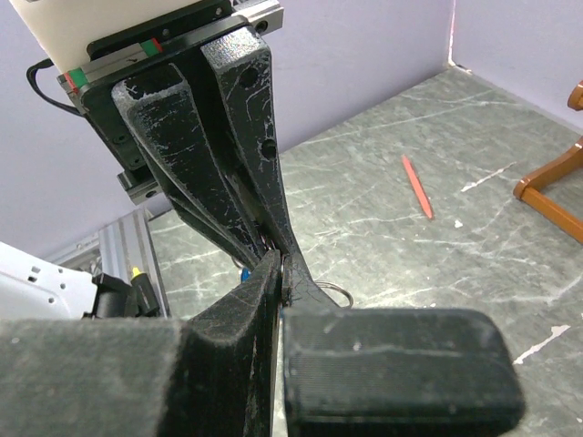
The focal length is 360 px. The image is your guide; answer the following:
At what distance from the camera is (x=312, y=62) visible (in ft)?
2.15

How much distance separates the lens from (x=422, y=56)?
2.495 feet

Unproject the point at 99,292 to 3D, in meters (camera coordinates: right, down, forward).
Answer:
(-0.223, 0.086, 0.400)

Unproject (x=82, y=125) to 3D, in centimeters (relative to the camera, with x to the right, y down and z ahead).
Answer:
(-33.8, -14.2, 55.5)

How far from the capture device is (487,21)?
0.66 metres

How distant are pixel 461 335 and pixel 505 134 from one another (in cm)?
69.0

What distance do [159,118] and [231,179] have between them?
52mm

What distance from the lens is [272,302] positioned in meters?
0.10

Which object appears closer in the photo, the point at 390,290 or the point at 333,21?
the point at 390,290

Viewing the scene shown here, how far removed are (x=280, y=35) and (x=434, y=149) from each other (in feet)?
1.08

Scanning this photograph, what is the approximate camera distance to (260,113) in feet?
0.45

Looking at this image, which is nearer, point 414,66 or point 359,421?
point 359,421

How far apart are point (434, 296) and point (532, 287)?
0.12m

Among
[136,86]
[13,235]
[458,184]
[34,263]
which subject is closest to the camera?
[136,86]

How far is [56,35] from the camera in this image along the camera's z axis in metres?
0.10

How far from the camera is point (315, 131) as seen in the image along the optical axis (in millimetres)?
761

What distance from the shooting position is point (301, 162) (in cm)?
68.2

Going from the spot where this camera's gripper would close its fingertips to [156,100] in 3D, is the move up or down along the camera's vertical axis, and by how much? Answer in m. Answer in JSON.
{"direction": "up", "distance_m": 0.052}

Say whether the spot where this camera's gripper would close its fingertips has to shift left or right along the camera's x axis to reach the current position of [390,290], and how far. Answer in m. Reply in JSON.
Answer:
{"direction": "right", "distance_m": 0.127}

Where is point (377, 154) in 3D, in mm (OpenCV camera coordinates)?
(144, -112, 650)

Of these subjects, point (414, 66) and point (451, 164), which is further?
point (414, 66)

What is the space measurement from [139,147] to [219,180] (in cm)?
3.1

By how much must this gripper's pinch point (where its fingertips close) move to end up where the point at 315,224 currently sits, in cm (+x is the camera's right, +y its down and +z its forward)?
(3.1, -0.3, 43.2)

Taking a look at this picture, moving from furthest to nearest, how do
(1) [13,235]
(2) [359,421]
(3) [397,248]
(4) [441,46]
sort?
(4) [441,46]
(1) [13,235]
(3) [397,248]
(2) [359,421]

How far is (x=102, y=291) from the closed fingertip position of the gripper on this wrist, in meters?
0.34

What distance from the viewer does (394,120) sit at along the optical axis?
69.8cm

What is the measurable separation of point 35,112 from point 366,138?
539 mm
